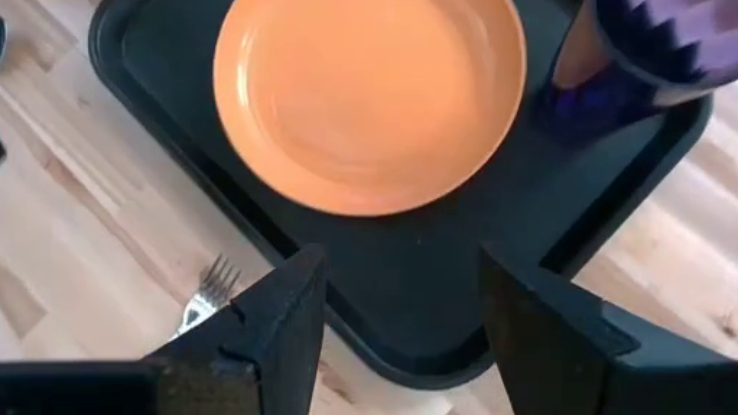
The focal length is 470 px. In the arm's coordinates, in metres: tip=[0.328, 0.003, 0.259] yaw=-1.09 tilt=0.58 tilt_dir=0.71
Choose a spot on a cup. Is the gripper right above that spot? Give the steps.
Cup: at (656, 38)
Going straight down, the gripper lands at: (423, 274)
Error right in the picture ≈ 0.150 m
Error up in the picture ≈ 0.145 m
Picture right, in the arm's axes = (cos(yaw), sin(yaw)) = (cos(-1.09), sin(-1.09)) = (0.462, -0.887)
Picture up, in the arm's axes = (-sin(yaw), cos(yaw)) = (0.887, 0.462)
Move = error right × picture right + error up × picture up = 0.150 × (0.462, -0.887) + 0.145 × (0.887, 0.462) = (0.198, -0.066) m
Target = tip + move = (0.328, 0.003) + (0.198, -0.066) = (0.526, -0.063) m
Distance to move = √(0.198² + (-0.066)²) = 0.209 m
Lined up (within 0.02 m)? 0.209 ≥ 0.02, so no
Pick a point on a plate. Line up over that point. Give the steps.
Plate: at (369, 65)
Going straight down, the gripper lands at: (423, 274)
Error right in the picture ≈ -0.043 m
Error up in the picture ≈ 0.177 m
Picture right, in the arm's axes = (cos(yaw), sin(yaw)) = (cos(-1.09), sin(-1.09)) = (0.462, -0.887)
Picture up, in the arm's axes = (-sin(yaw), cos(yaw)) = (0.887, 0.462)
Move = error right × picture right + error up × picture up = -0.043 × (0.462, -0.887) + 0.177 × (0.887, 0.462) = (0.137, 0.120) m
Target = tip + move = (0.328, 0.003) + (0.137, 0.120) = (0.465, 0.123) m
Distance to move = √(0.137² + 0.120²) = 0.182 m
Lined up already (within 0.02 m)? 0.182 ≥ 0.02, so no
